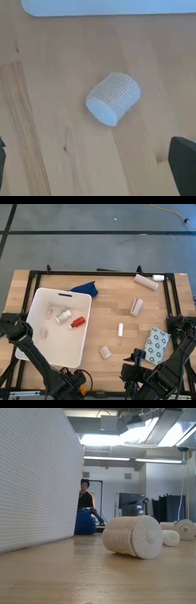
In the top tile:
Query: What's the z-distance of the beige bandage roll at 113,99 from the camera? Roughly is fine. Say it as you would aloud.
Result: Thirty-two centimetres.
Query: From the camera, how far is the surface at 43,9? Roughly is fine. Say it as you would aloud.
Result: Thirty-four centimetres.
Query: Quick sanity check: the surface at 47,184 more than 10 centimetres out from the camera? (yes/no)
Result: Yes.
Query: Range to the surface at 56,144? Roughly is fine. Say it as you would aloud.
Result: Thirty-three centimetres.
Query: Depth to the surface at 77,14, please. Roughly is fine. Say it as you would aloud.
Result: Thirty-eight centimetres.
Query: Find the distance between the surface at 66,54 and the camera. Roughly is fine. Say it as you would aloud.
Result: Thirty-seven centimetres.
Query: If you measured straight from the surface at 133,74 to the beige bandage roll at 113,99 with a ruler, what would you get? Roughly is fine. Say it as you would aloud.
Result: Eight centimetres.
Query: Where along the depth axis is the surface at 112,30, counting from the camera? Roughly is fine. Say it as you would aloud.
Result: Thirty-nine centimetres.
